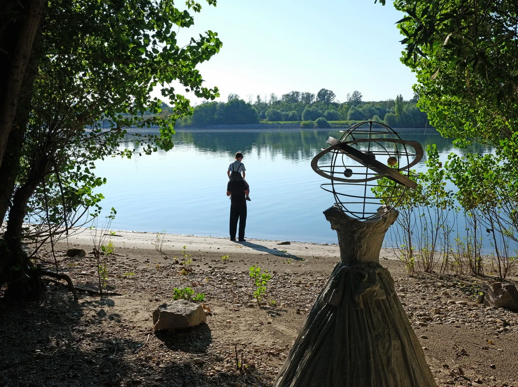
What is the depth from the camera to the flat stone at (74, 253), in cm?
831.2
